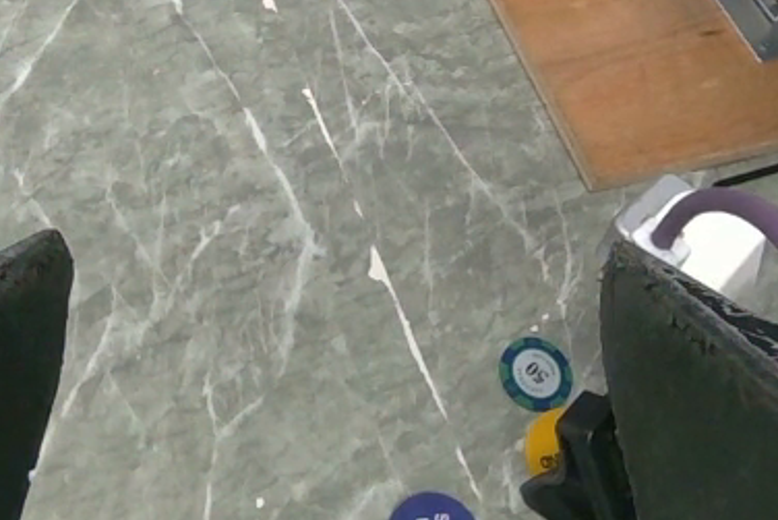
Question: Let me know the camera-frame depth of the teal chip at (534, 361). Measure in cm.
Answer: The camera is separated from the teal chip at (534, 361) by 47.5cm.

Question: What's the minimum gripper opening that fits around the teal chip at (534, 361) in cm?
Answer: The real-world width of the teal chip at (534, 361) is close to 3.9cm.

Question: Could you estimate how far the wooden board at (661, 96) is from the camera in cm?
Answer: The wooden board at (661, 96) sits 59.3cm from the camera.

